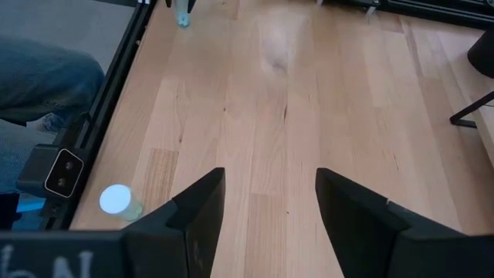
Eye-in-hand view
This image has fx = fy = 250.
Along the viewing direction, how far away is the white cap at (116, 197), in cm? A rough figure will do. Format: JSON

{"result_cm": 23}

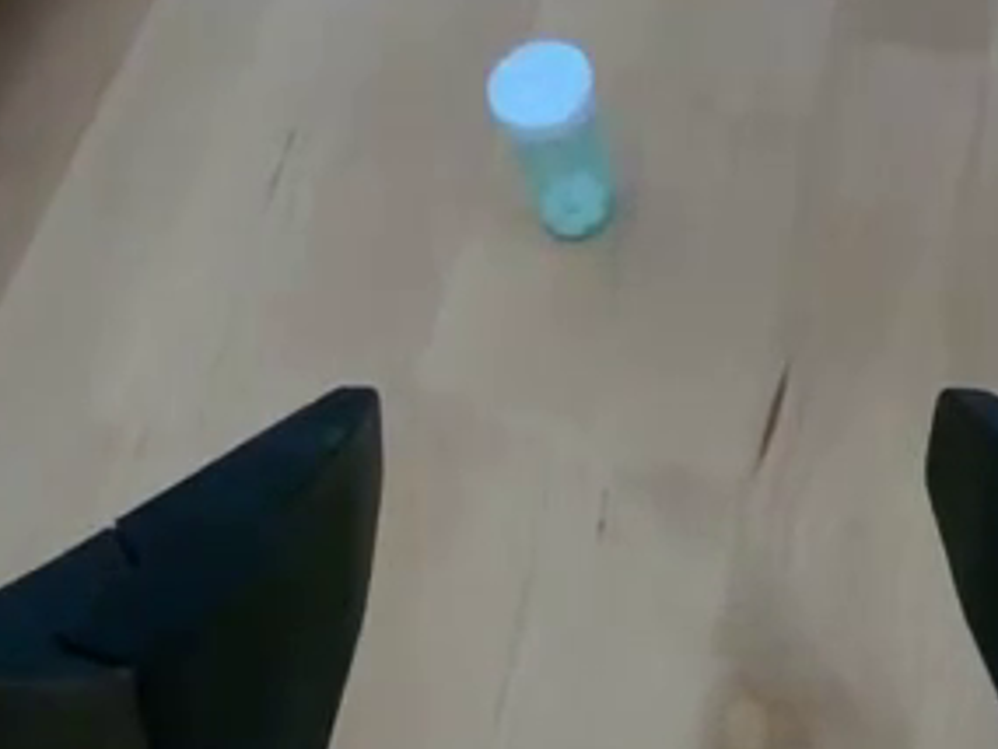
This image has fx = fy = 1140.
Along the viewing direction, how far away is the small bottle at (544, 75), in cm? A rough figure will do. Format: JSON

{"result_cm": 28}

